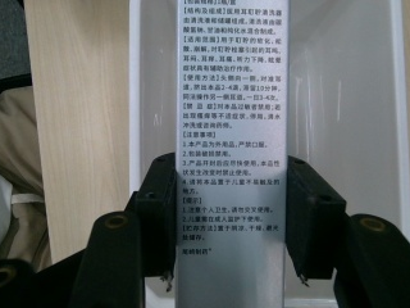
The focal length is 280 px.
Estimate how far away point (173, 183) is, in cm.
8.8
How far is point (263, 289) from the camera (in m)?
0.092
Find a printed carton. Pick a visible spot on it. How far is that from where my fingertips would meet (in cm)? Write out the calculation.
Where the fingertips would meet: at (221, 170), depth ≈ 11.2 cm
Printed carton: at (230, 96), depth ≈ 9.3 cm
Forward = object depth − fingertip depth = 9.3 − 11.2 = -1.9 cm
Right of the fingertips ≈ 0.1 cm
Down from the fingertips ≈ -2.5 cm
Total distance = √(forward² + right² + down²) = √((-1.9)² + 0.1² + (-2.5)²) = 3.1 cm
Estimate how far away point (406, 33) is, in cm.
31.3
